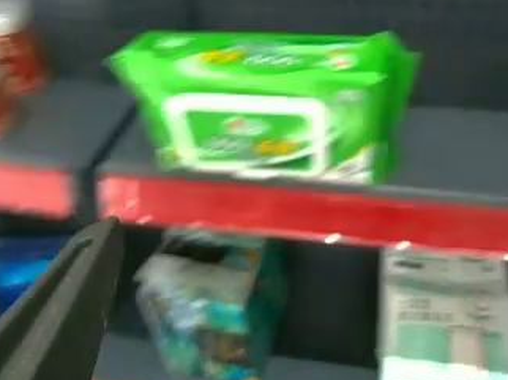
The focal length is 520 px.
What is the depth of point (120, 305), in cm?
82.2
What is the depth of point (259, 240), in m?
0.67
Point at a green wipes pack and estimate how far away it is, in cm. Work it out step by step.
Position in the image: (262, 104)
Edges: (142, 108), (404, 108)
Span in pixels = 404 - 142 = 262 px
Real span: about 19.3 cm
Distance from the camera = focal length * real span / span in pixels = 520 * 19.3 / 262 = 38.3 cm
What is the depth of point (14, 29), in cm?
47.9
